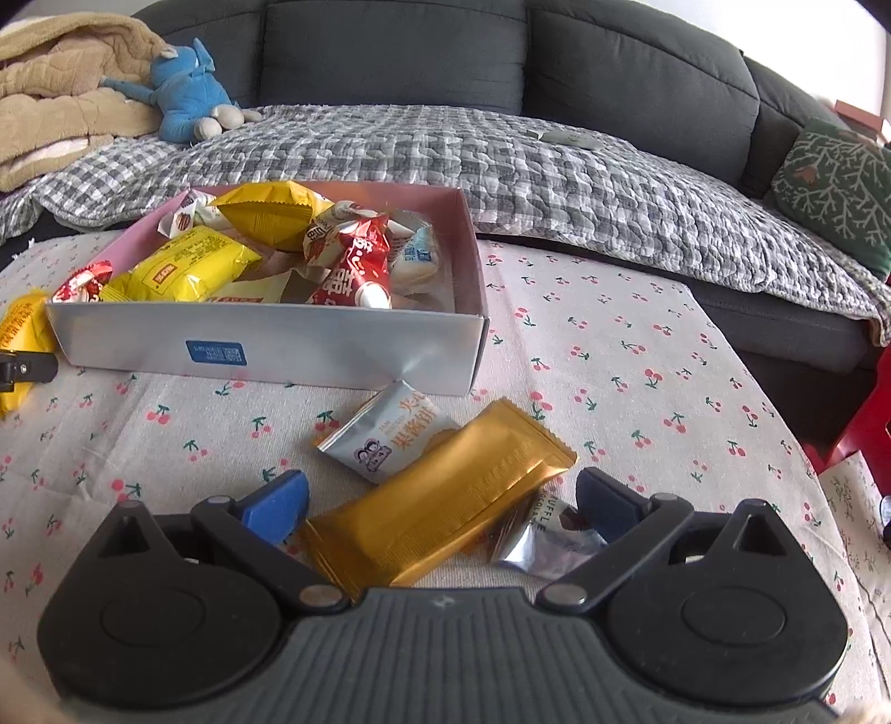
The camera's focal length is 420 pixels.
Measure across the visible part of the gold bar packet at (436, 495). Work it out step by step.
Real size ≈ 3.4 cm
Endpoints: (415, 461), (467, 542)
Size in the image = sqrt((467 - 415)^2 + (542 - 461)^2) = 96 px
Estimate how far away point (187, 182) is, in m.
0.340
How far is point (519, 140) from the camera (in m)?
0.383
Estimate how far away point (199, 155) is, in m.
0.363
